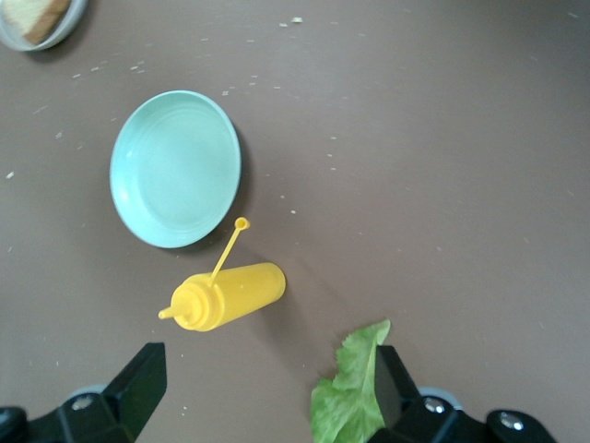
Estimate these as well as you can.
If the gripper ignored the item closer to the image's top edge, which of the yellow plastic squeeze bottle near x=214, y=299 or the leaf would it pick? the leaf
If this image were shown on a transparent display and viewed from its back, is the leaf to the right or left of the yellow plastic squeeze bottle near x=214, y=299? left
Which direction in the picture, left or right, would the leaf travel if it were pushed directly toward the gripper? left
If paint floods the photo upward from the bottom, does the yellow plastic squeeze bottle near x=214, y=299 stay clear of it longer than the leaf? yes
